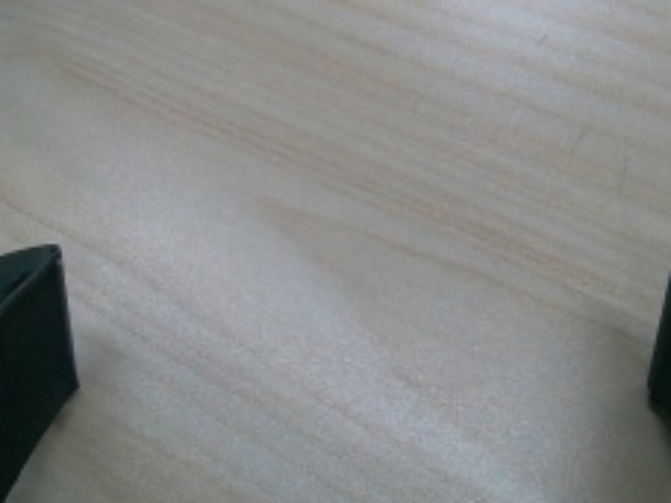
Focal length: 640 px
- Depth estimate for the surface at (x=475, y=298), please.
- about 10.6 cm
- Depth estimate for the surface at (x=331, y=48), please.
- about 12.7 cm
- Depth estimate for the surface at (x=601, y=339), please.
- about 10.4 cm
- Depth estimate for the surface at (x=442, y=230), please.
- about 11.1 cm
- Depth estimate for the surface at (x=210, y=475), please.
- about 9.3 cm
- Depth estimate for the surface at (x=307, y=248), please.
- about 10.8 cm
